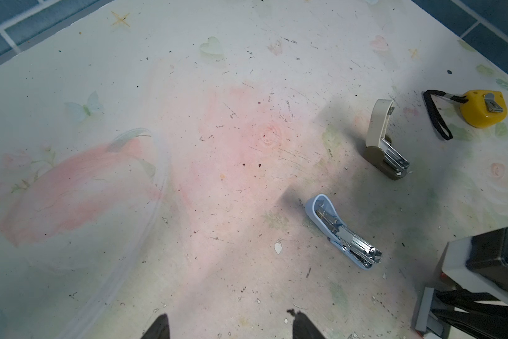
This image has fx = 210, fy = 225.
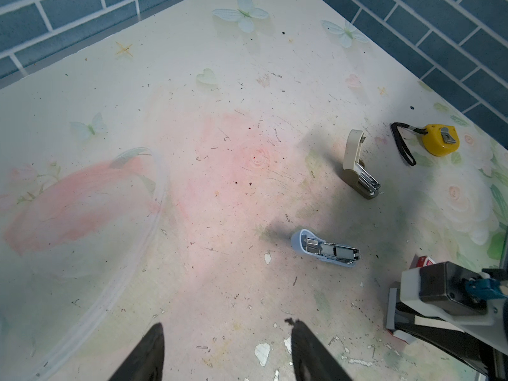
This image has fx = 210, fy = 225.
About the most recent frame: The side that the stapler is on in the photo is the right.
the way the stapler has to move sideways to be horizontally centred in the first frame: left.
